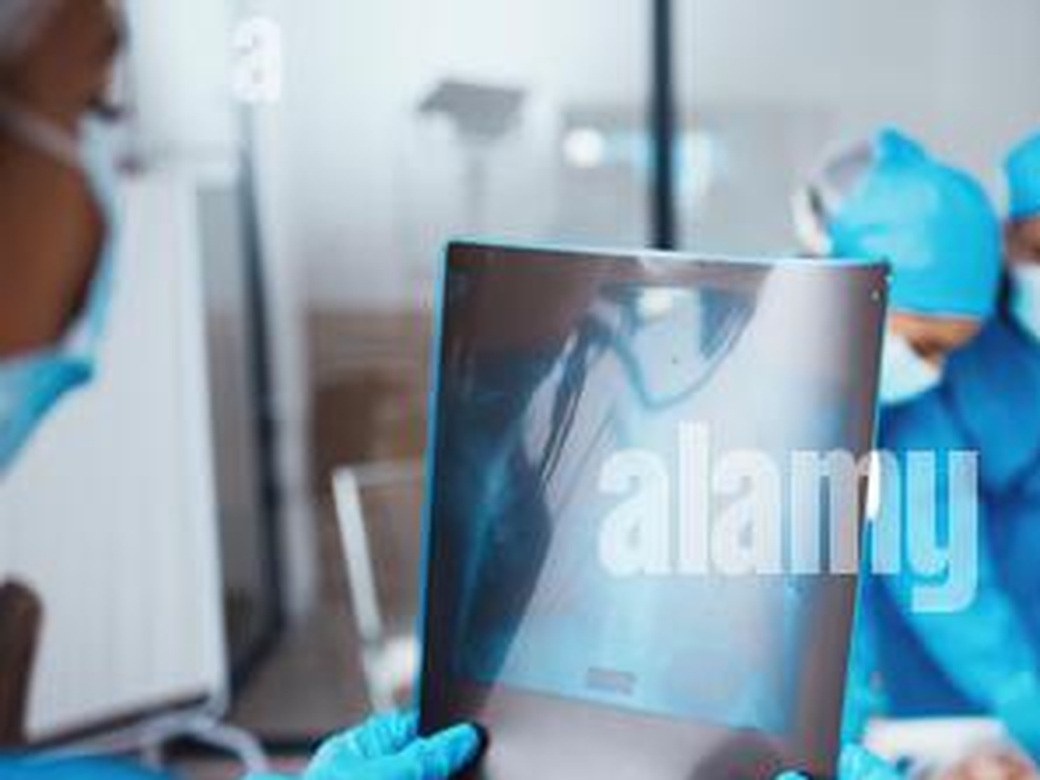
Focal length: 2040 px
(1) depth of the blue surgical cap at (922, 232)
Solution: Roughly 1.89 m
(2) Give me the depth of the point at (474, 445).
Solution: Roughly 1.58 m
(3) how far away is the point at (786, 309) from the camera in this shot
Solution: Roughly 1.52 m
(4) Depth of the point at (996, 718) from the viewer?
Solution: Roughly 2.65 m
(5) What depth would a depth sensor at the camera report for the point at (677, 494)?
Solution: Roughly 1.55 m
